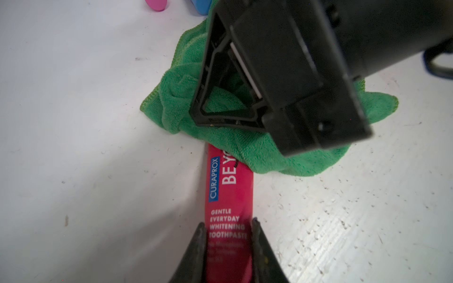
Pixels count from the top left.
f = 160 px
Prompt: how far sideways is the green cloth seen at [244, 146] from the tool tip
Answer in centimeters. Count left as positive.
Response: -1.3

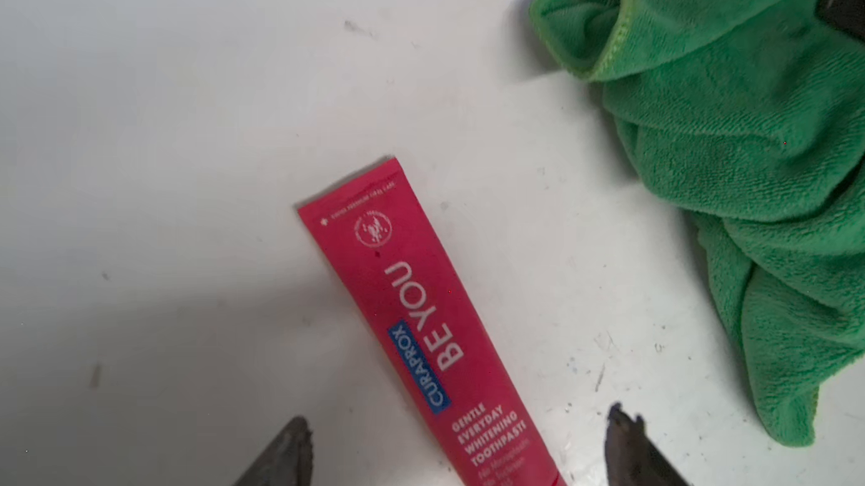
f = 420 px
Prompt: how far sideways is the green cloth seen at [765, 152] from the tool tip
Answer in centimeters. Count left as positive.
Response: -11.0

